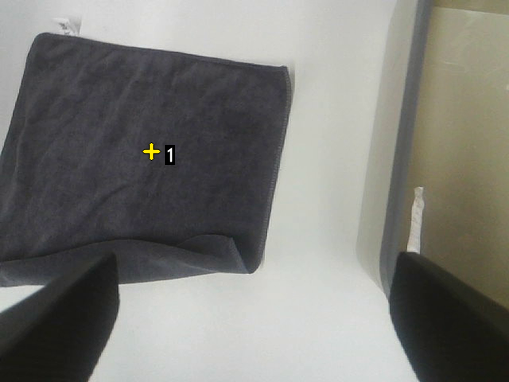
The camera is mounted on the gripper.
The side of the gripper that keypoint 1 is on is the left.
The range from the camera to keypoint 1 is 47.6 cm.
